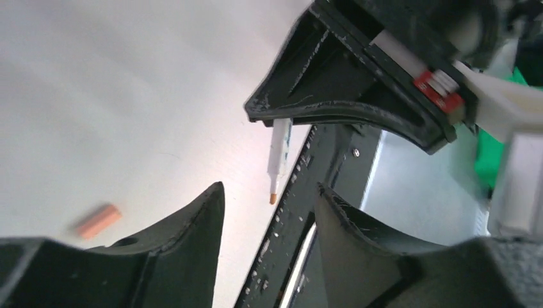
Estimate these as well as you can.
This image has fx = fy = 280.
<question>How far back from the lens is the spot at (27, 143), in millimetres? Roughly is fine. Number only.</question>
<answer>202</answer>
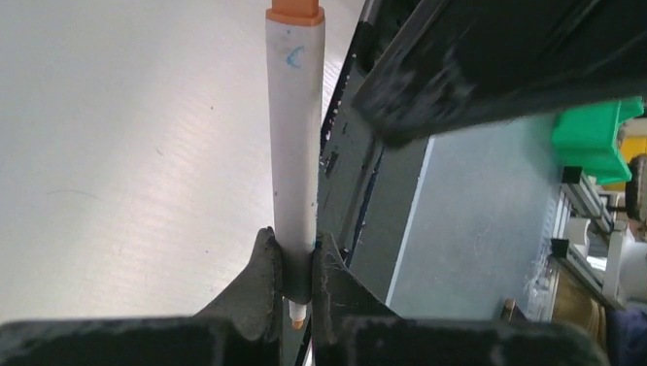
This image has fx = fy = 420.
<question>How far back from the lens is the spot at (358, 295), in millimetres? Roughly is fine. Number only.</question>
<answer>88</answer>
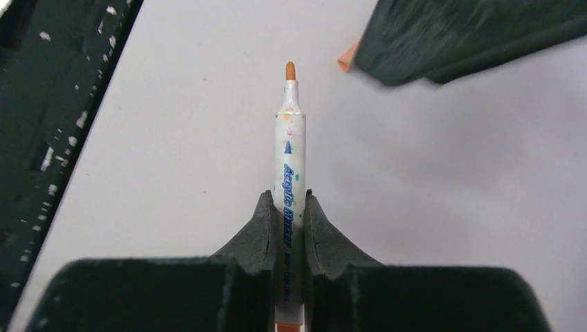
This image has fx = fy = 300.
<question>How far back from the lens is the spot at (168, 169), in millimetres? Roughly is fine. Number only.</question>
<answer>211</answer>
